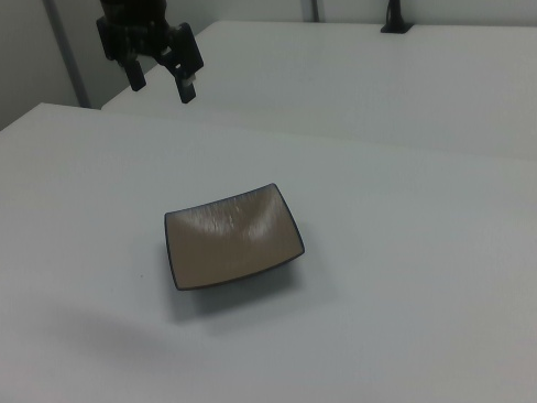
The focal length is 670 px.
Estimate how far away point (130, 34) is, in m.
0.82
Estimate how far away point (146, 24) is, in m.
0.79
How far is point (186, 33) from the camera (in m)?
0.79
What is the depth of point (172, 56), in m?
0.81
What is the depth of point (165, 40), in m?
0.81
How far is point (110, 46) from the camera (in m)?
0.86
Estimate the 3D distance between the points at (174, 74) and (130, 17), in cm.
8.7
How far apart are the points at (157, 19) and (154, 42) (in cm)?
3.0
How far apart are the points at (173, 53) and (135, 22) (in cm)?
6.3
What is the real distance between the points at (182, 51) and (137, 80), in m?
0.13
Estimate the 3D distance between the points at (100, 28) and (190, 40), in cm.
13.7
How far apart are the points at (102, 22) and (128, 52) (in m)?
0.05
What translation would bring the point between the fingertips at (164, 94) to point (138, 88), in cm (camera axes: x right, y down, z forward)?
-3.8, -1.0, 2.0
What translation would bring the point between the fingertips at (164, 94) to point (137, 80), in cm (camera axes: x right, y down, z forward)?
-3.9, -1.9, 1.5
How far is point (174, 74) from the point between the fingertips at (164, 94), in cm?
6.6
